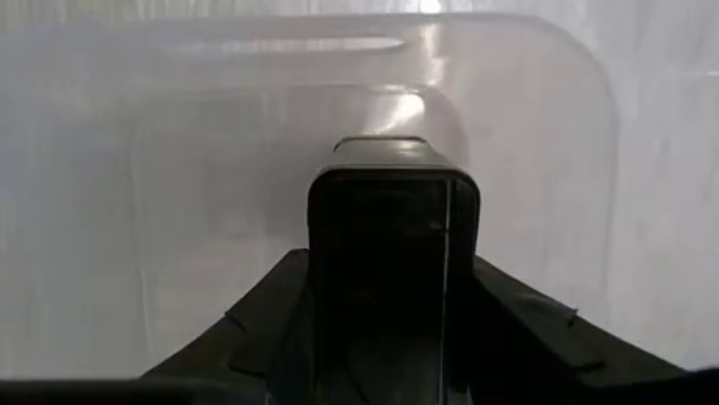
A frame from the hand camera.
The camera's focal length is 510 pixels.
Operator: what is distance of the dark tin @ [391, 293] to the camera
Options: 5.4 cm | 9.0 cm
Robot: 9.0 cm
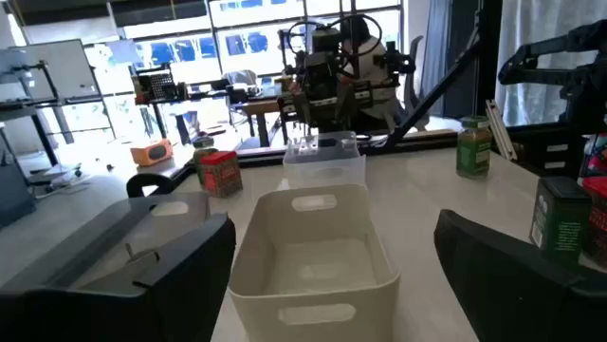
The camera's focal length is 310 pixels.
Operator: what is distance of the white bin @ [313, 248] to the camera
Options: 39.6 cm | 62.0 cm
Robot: 39.6 cm
